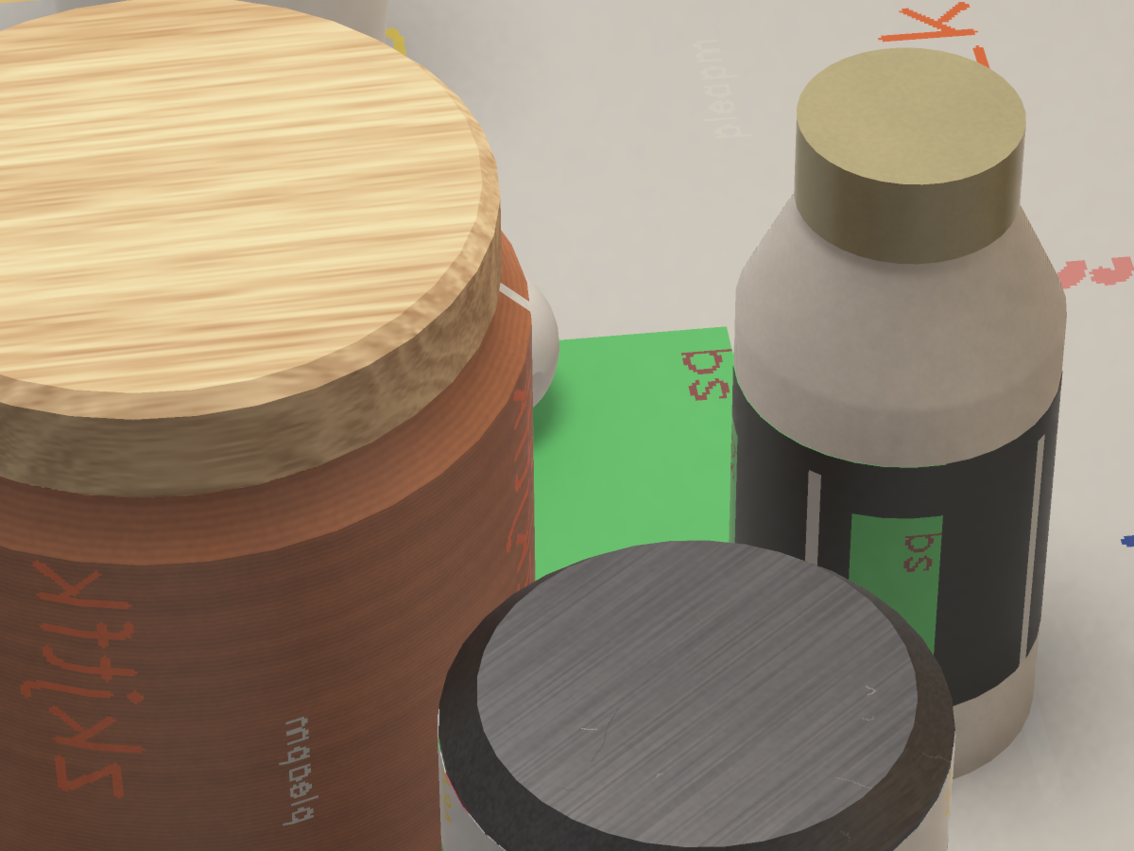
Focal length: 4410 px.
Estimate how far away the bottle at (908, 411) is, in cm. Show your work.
Physical span ~ 4.4 cm
Edges: (732, 398), (1057, 422)
Span in the image = sqrt((1057 - 732)**2 + (422 - 398)**2) = 326 px
Distance = focal length * physical span / span in the image = 4410 * 4.4 / 326 = 59.5 cm
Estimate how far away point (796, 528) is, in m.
0.600
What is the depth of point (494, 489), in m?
0.504
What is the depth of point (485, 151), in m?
0.504
